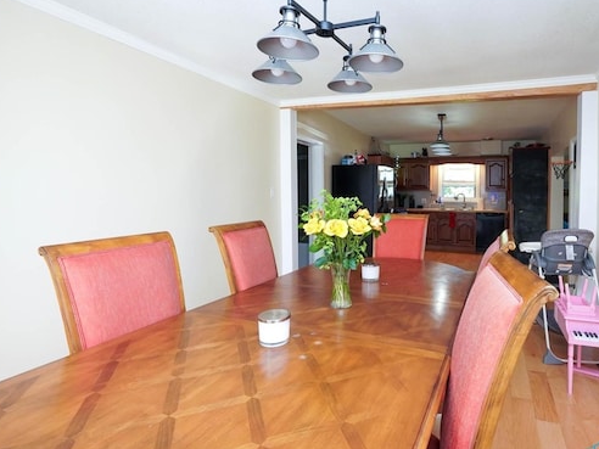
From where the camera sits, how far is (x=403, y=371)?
1030 millimetres

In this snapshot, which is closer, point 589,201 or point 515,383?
point 515,383

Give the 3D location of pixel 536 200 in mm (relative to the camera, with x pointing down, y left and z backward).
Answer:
(-417, -4071, -6670)

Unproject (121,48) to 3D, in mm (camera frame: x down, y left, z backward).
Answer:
(-1169, 1174, -2830)

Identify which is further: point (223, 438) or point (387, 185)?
point (387, 185)

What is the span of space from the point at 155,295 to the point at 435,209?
765 cm

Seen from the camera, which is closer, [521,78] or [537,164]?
[521,78]

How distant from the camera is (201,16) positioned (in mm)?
2508

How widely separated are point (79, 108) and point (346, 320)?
2.12 meters

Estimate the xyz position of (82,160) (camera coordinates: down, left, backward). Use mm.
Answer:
(-389, 1309, -2590)

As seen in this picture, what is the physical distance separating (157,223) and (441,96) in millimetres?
2881

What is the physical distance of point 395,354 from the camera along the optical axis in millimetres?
1142

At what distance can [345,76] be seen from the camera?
2.01 meters

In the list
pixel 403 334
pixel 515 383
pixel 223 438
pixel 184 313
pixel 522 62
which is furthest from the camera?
pixel 522 62

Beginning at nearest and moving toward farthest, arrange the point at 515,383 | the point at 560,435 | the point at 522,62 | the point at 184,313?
1. the point at 184,313
2. the point at 560,435
3. the point at 515,383
4. the point at 522,62

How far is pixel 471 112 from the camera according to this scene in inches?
225

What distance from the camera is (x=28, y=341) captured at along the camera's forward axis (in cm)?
233

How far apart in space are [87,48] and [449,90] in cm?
305

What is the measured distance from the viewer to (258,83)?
3.99 meters

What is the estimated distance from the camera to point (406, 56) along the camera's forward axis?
3.07m

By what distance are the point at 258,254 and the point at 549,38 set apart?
2.41 meters

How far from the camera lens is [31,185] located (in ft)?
7.63

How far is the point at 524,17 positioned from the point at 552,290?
2.27 metres
